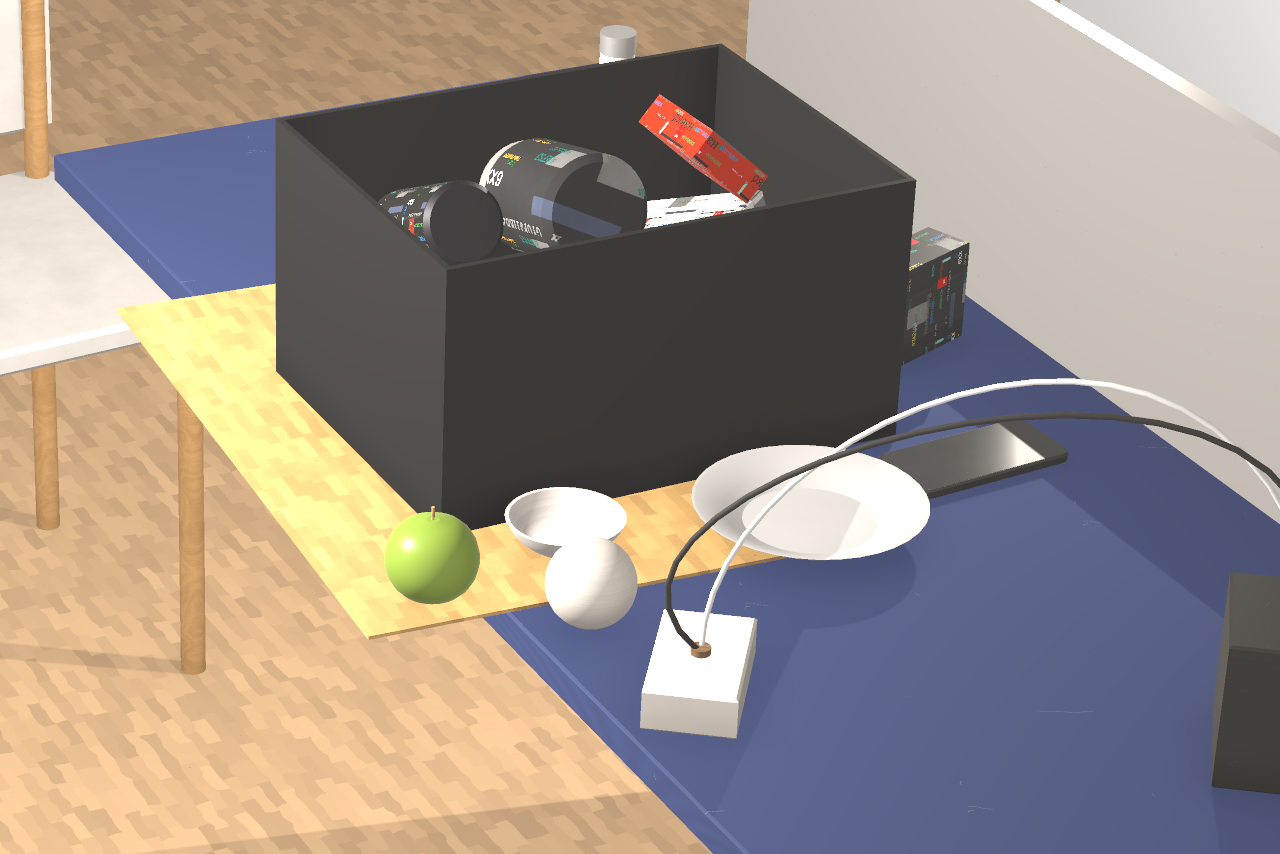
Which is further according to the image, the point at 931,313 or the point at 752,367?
the point at 931,313

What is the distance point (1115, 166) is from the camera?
131.15 inches

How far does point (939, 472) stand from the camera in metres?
3.033

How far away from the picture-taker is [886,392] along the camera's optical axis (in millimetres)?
3074

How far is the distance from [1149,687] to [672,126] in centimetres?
62.4

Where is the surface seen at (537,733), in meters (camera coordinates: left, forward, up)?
(0.113, 4.337, -0.339)

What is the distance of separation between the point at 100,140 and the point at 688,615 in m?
3.114

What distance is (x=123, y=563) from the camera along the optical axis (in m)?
4.633

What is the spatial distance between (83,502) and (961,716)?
87.48 inches

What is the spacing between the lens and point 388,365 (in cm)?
294.5

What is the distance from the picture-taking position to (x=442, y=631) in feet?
14.844

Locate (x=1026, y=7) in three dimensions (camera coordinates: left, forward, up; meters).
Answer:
(-0.336, 3.405, 0.364)

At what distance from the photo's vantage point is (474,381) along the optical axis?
2.873m

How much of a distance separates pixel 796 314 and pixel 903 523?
0.185 m

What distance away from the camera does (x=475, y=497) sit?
2.920 meters

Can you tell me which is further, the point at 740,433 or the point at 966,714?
the point at 740,433

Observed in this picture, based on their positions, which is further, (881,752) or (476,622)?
(476,622)

